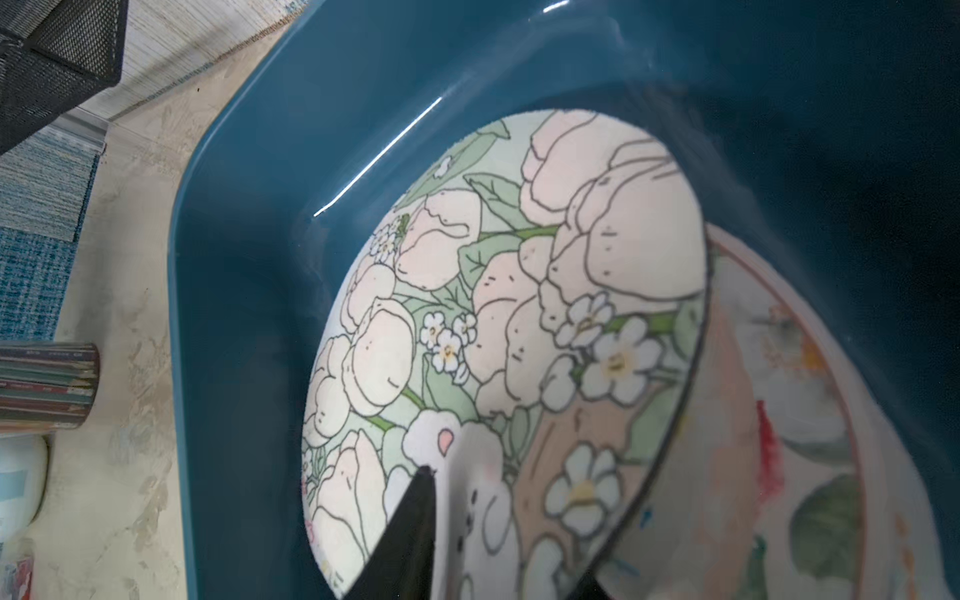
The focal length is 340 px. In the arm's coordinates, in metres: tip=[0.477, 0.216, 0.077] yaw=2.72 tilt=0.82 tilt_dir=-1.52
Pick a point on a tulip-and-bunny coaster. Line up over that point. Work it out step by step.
Tulip-and-bunny coaster: pixel (493, 311)
Going straight down, the gripper lands at: (476, 489)
Error right in the image ≈ 0.001 m
Error up in the image ≈ 0.050 m
Image right, in the arm's axes = (cos(yaw), sin(yaw)) = (cos(2.72), sin(2.72)) = (-0.912, 0.409)
Image up, in the arm's axes = (-sin(yaw), cos(yaw)) = (-0.409, -0.912)
Move = error right * image right + error up * image up = 0.001 * (-0.912, 0.409) + 0.050 * (-0.409, -0.912) = (-0.021, -0.045) m
Goal = tip + move = (0.477, 0.216) + (-0.021, -0.045) = (0.456, 0.171) m
Length of the move = sqrt((-0.021)^2 + (-0.045)^2) = 0.050 m
Lined up before the move (within 0.02 m)? 0.050 >= 0.02, so no
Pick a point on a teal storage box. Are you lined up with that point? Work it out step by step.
Teal storage box: pixel (259, 259)
Going straight down, the gripper lands at: (476, 489)
Error right in the image ≈ -0.153 m
Error up in the image ≈ 0.094 m
Image right, in the arm's axes = (cos(yaw), sin(yaw)) = (cos(2.72), sin(2.72)) = (-0.912, 0.409)
Image up, in the arm's axes = (-sin(yaw), cos(yaw)) = (-0.409, -0.912)
Move = error right * image right + error up * image up = -0.153 * (-0.912, 0.409) + 0.094 * (-0.409, -0.912) = (0.101, -0.148) m
Goal = tip + move = (0.477, 0.216) + (0.101, -0.148) = (0.578, 0.068) m
Length of the move = sqrt(0.101^2 + (-0.148)^2) = 0.179 m
Lined up (within 0.02 m)? 0.179 >= 0.02, so no
